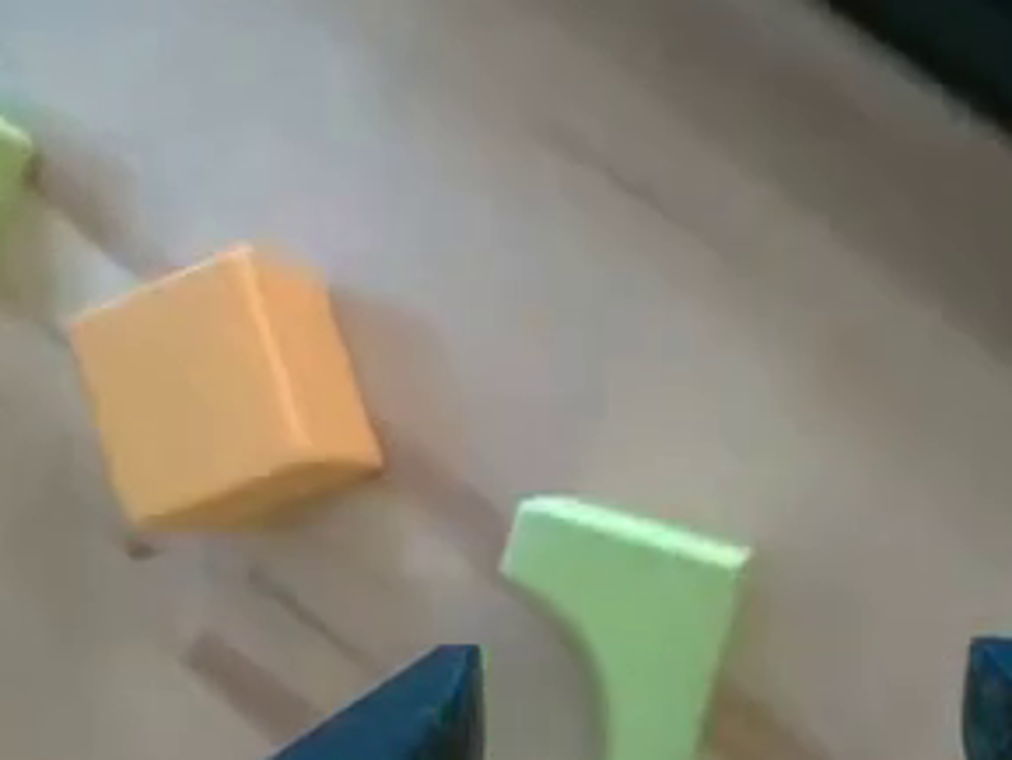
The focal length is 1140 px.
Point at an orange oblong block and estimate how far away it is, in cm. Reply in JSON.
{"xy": [211, 355], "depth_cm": 15.1}
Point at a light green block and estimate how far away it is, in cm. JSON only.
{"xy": [632, 576], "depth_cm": 14.1}
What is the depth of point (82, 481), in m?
0.187
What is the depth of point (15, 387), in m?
0.189
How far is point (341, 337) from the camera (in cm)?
17.6
